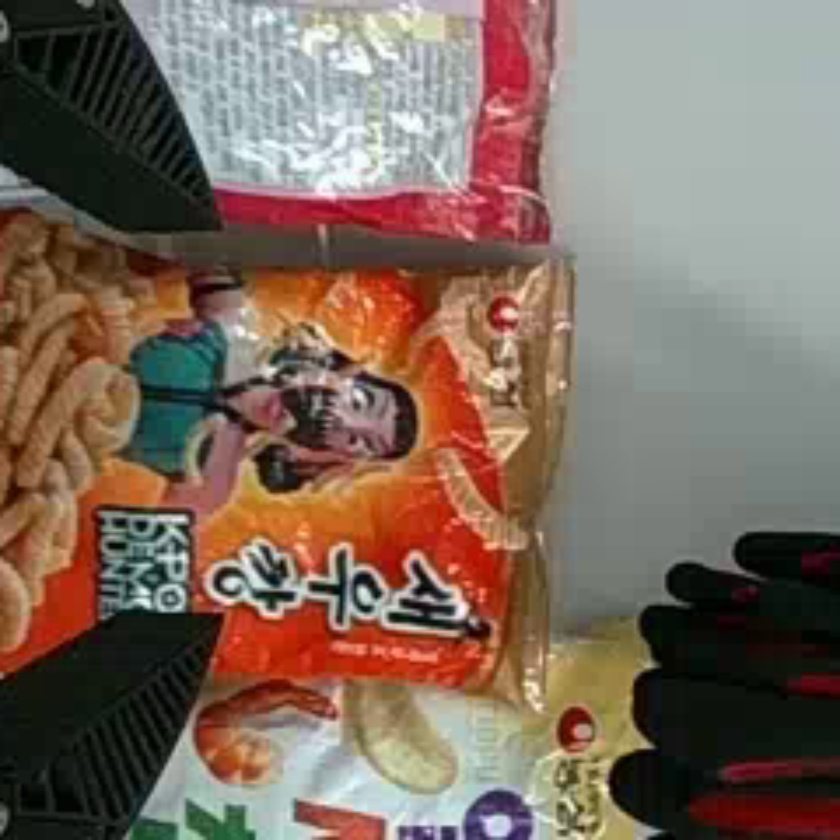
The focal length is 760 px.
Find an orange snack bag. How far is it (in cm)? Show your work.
Pixel: (264, 439)
Opposite edges: (236, 672), (270, 271)
Apparent span = sqrt((270 - 236)**2 + (672 - 271)**2) = 402 px
Real span ~ 14.6 cm
Distance from the camera = focal length * real span / apparent span = 760 * 14.6 / 402 = 27.6 cm
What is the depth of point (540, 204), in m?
0.276
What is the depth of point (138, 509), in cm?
25.7
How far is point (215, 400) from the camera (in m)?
0.260
